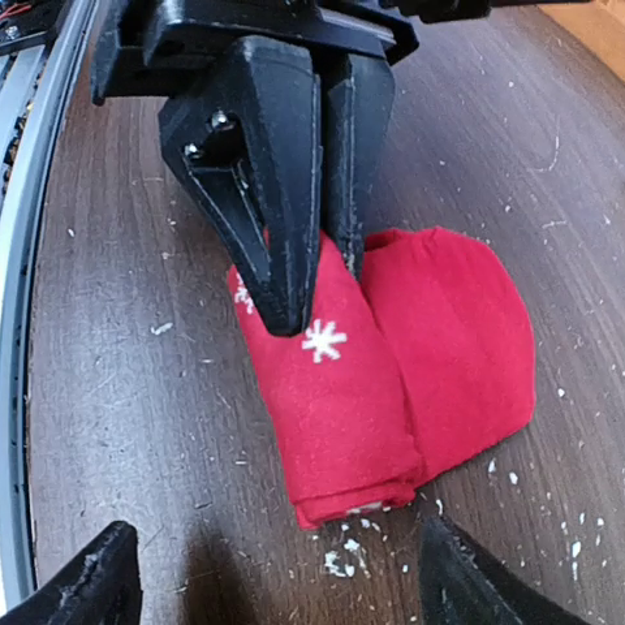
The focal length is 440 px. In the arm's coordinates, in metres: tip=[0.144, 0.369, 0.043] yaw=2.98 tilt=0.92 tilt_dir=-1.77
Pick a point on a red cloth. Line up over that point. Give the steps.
Red cloth: at (448, 309)
Where the gripper would land: (276, 544)
Error right in the picture ≈ 0.060 m
Error up in the picture ≈ 0.073 m
Picture right, in the arm's axes = (cos(yaw), sin(yaw)) = (cos(2.98), sin(2.98)) = (-0.987, 0.161)
Picture up, in the arm's axes = (-sin(yaw), cos(yaw)) = (-0.161, -0.987)
Move = error right * picture right + error up * picture up = 0.060 * (-0.987, 0.161) + 0.073 * (-0.161, -0.987) = (-0.071, -0.062) m
Target = tip + move = (0.144, 0.369) + (-0.071, -0.062) = (0.073, 0.307) m
Length of the move = sqrt((-0.071)^2 + (-0.062)^2) = 0.094 m
Lined up already (within 0.02 m)? 0.094 >= 0.02, so no
